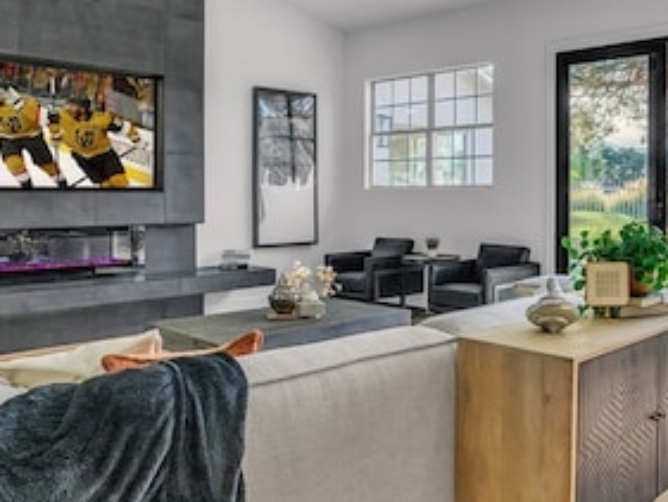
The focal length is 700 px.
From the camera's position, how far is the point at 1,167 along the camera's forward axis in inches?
218

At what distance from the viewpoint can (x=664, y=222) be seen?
195 inches

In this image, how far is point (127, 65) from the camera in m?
5.89

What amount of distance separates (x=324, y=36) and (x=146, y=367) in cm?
650

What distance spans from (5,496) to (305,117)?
6348mm

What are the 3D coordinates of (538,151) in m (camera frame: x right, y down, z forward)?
(1.76, -0.86, 5.75)

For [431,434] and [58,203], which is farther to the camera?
[58,203]

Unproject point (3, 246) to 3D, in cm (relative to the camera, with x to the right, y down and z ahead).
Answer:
(-239, -6, 568)

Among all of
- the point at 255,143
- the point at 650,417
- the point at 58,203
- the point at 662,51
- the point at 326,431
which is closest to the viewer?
the point at 326,431

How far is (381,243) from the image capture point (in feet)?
22.7

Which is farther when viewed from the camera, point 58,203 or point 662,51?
point 58,203

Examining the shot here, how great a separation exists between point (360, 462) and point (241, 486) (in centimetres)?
45

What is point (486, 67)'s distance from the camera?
6.20 m

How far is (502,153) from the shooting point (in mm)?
6048

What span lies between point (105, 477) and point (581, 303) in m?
1.76

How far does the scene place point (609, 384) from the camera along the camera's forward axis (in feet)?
6.23

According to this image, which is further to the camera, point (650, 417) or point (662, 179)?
point (662, 179)

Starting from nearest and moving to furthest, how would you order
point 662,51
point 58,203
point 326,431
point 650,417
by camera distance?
point 326,431, point 650,417, point 662,51, point 58,203

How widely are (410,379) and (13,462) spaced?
0.98m

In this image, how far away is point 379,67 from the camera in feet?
23.7

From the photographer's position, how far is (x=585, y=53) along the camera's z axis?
5377 mm

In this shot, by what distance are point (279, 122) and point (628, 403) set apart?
18.4 feet

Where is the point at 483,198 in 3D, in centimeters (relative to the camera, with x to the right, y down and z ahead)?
(139, -48, 625)
